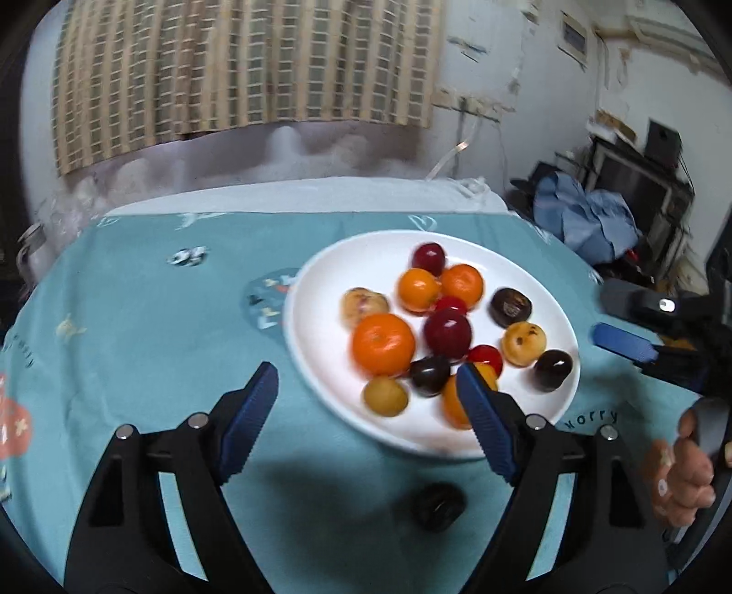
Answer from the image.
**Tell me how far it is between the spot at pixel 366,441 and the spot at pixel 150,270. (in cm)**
The distance is about 30.6 cm.

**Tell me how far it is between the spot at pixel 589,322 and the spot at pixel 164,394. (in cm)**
The distance is about 41.0 cm.

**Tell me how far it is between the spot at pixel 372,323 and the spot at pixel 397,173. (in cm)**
The distance is about 98.6 cm.

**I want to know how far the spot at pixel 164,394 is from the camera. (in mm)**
Estimated at 159 mm.

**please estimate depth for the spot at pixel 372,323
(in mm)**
I'd estimate 183 mm.

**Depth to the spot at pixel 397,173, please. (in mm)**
1035 mm.

